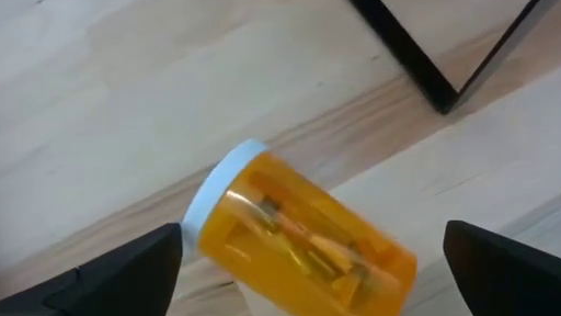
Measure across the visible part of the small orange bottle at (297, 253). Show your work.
True size ~ 3.9 cm
Edges: (266, 297), (336, 201)
Apparent size = sqrt((336 - 266)**2 + (297 - 201)**2) = 119 px
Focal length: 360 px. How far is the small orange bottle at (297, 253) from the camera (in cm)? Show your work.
Distance from the camera = focal length * true size / apparent size = 360 * 3.9 / 119 = 11.8 cm
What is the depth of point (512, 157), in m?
0.140
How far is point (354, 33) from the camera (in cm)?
16.0
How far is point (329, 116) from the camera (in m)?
0.152
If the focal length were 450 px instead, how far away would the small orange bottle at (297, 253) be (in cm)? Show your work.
Distance from the camera = focal length * true size / apparent size = 450 * 3.9 / 119 = 14.7 cm
